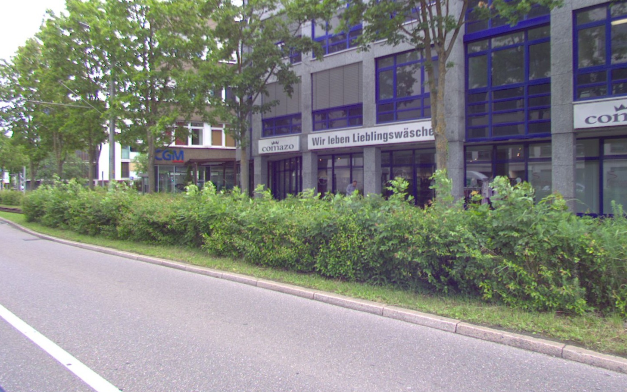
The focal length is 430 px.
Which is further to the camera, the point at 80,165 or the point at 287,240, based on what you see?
the point at 80,165

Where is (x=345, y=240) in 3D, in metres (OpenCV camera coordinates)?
(0.48, 0.63, 6.34)

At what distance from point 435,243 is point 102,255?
8.39 metres

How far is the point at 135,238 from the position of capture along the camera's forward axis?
1080 centimetres

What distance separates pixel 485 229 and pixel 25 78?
3848 centimetres

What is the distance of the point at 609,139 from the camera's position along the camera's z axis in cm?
1473

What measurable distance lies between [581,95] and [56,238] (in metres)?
16.7

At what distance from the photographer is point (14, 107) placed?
123 ft

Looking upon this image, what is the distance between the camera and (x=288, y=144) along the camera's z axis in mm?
21376

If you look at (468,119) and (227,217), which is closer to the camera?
(227,217)

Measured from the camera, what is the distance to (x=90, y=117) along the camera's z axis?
84.3ft

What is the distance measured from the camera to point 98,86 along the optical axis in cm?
2615

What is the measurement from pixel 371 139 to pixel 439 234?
12.9 m

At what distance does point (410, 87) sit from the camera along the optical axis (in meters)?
20.4

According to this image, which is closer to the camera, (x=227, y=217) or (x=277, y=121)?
(x=227, y=217)

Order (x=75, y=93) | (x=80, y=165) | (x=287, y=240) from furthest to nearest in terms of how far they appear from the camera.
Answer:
1. (x=80, y=165)
2. (x=75, y=93)
3. (x=287, y=240)

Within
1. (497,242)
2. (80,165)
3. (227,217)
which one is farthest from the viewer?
(80,165)

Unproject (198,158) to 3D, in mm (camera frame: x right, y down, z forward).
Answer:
(-8741, -2766, 33250)

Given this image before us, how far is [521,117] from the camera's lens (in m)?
14.4

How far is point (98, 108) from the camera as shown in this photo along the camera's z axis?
26668mm

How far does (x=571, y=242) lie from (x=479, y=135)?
1173cm

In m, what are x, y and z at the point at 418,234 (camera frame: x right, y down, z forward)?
(1.38, 0.49, 5.62)

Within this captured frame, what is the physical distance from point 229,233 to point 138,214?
3503mm
